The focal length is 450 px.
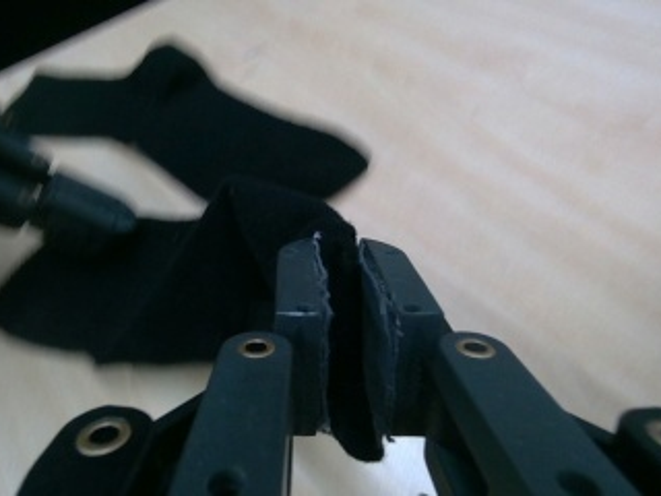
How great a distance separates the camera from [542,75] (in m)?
0.30

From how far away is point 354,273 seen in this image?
0.10 metres

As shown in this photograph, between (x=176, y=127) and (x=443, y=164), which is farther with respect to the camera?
(x=176, y=127)

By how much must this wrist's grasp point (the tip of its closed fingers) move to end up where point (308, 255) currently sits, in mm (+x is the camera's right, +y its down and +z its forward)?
(-6, -5, -14)

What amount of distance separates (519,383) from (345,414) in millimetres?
39

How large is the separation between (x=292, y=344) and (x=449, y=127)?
9.03 inches

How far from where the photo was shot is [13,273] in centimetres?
23.0

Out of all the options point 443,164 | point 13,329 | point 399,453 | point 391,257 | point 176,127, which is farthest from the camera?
point 176,127

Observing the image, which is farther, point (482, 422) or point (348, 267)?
point (348, 267)

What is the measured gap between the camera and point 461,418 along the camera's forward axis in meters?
0.06

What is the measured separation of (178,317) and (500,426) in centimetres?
15.8

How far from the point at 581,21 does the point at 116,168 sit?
335mm

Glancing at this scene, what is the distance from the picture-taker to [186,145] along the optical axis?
0.28m

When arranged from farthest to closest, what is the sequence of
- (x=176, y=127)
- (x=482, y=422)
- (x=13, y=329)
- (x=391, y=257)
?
(x=176, y=127) → (x=13, y=329) → (x=391, y=257) → (x=482, y=422)

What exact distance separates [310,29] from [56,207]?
251 mm

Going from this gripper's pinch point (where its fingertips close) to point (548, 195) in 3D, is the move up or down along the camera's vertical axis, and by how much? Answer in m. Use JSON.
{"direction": "up", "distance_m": 0.033}

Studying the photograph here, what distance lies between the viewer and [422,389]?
7.8cm

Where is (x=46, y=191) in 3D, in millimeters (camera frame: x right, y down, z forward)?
(-122, -24, 184)

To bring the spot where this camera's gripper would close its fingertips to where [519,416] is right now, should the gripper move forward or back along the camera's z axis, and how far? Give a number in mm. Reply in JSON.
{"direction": "back", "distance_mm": 57}

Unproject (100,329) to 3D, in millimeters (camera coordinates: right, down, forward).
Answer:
(-109, 39, 205)

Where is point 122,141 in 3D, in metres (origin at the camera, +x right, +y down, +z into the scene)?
(-0.138, -0.071, 0.289)

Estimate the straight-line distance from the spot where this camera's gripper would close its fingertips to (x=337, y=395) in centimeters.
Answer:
3.2

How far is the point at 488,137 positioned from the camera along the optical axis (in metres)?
0.27

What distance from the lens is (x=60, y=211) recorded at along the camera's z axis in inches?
7.26

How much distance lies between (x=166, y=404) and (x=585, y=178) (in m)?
0.23

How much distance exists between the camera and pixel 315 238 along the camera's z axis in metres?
0.11

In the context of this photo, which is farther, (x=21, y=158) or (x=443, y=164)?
(x=443, y=164)
